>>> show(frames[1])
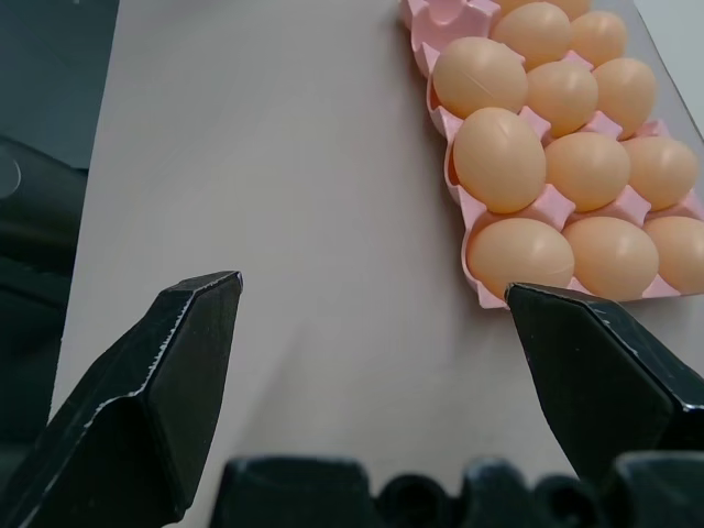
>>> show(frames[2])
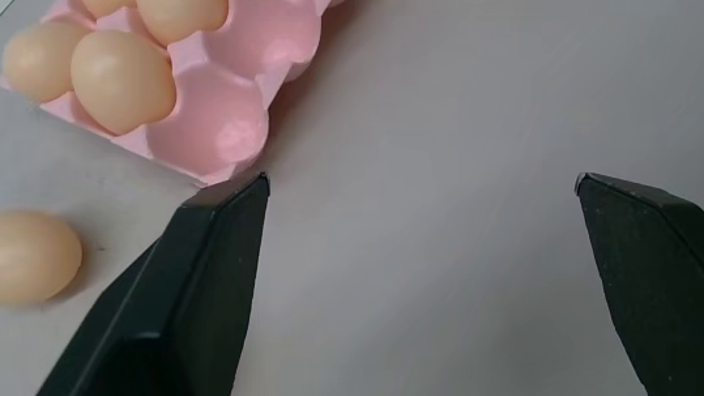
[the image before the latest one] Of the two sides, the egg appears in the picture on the right.
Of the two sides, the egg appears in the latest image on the left.
